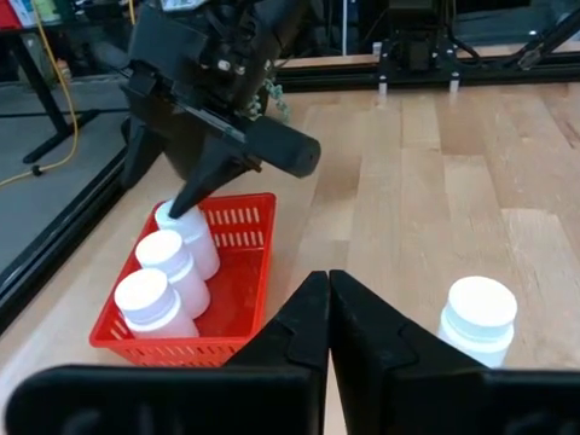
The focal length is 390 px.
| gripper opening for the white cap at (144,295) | 3.3 cm |
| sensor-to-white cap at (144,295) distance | 25.2 cm |
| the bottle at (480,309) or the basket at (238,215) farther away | the basket |
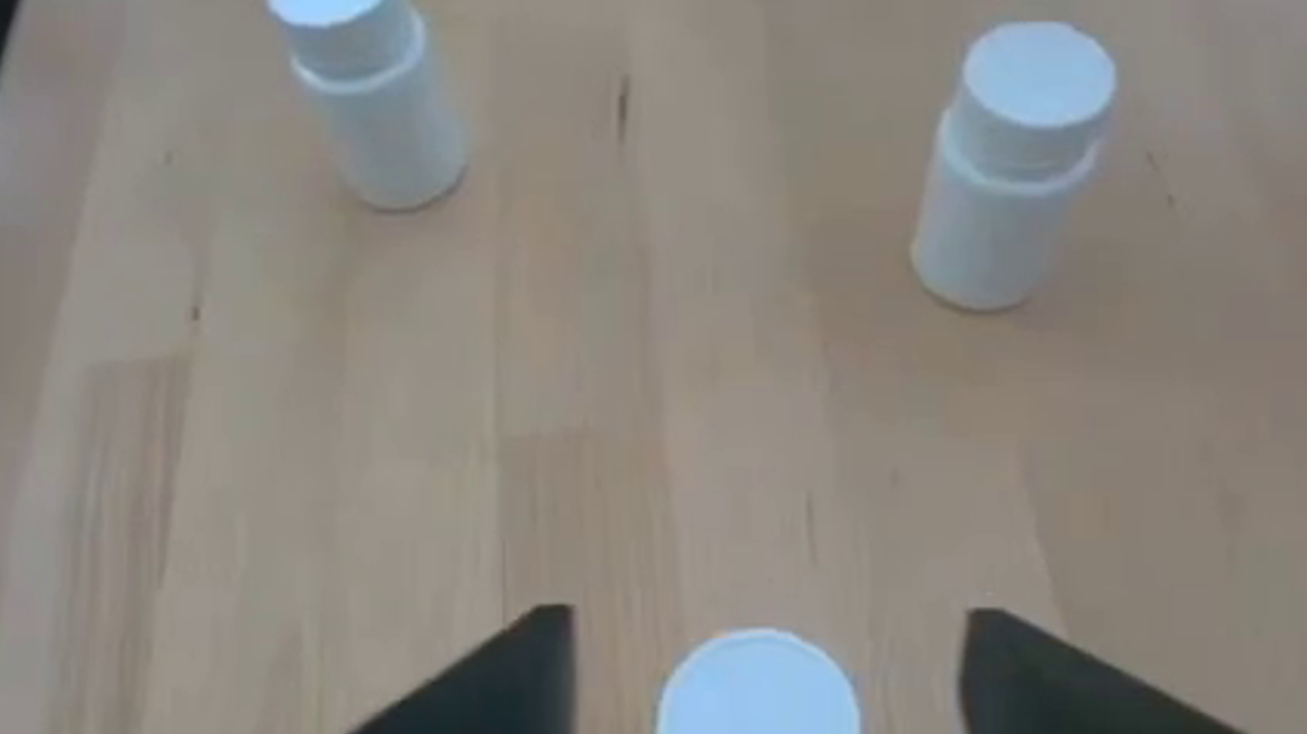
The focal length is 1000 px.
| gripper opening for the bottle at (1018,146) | 3.7 cm |
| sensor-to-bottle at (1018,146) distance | 23.5 cm |
